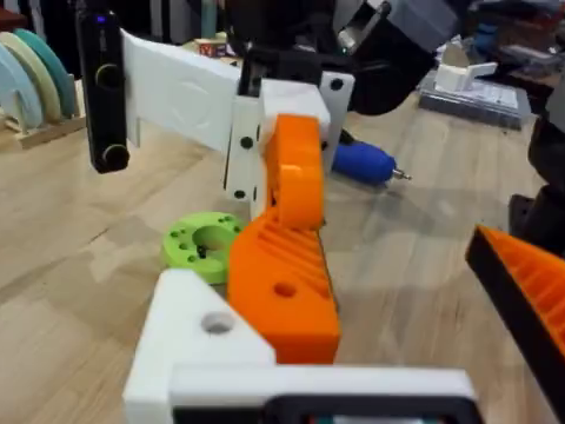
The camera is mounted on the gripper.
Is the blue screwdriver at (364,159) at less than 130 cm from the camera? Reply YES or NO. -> YES
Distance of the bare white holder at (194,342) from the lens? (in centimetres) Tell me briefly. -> Measured from the camera, the bare white holder at (194,342) is 12.5 cm away.
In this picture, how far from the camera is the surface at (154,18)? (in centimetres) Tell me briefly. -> From the lens, the surface at (154,18) is about 262.7 cm away.
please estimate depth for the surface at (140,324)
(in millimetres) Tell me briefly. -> The distance between the lens and the surface at (140,324) is 338 mm.
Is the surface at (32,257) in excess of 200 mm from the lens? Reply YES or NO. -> YES
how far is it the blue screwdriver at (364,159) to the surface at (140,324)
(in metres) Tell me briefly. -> The Euclidean distance from the blue screwdriver at (364,159) to the surface at (140,324) measures 0.331 m.
